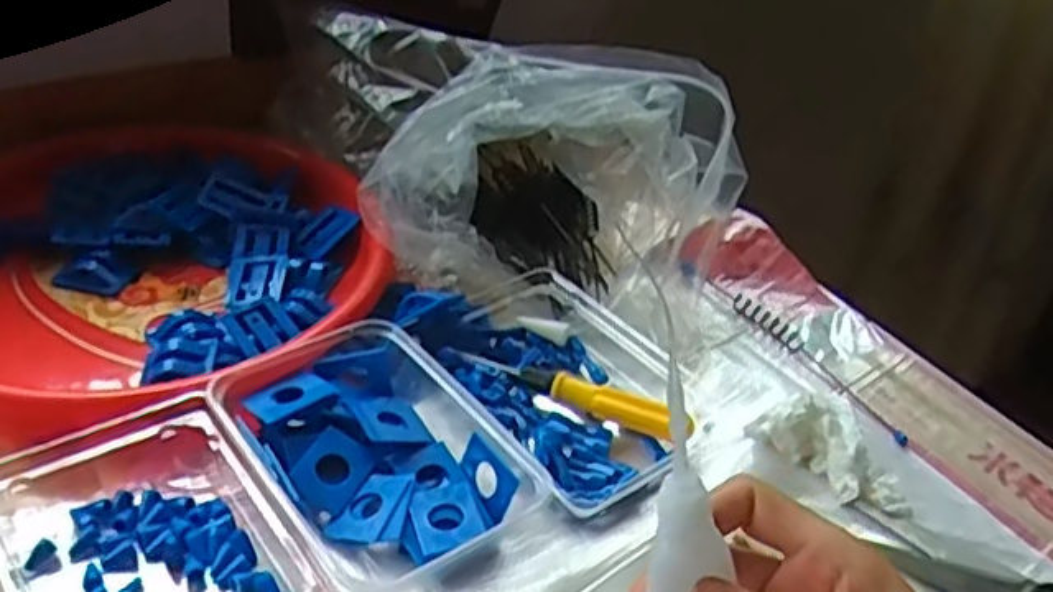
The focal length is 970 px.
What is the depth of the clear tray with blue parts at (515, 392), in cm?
55.4
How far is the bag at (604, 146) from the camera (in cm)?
64.4
